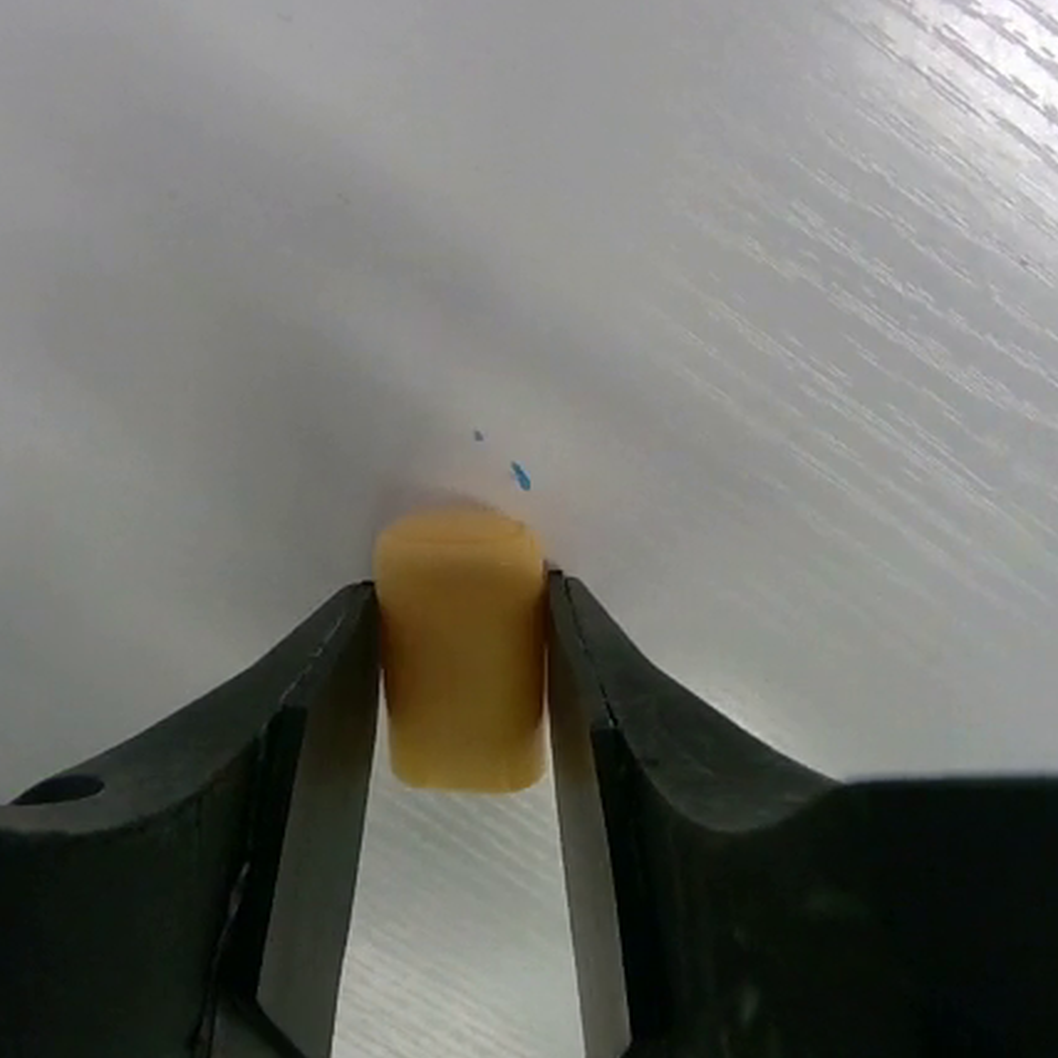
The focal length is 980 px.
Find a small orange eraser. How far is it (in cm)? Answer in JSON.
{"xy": [459, 571], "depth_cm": 13.0}
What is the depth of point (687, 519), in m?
0.14
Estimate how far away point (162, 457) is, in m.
0.15
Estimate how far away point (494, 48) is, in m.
0.13
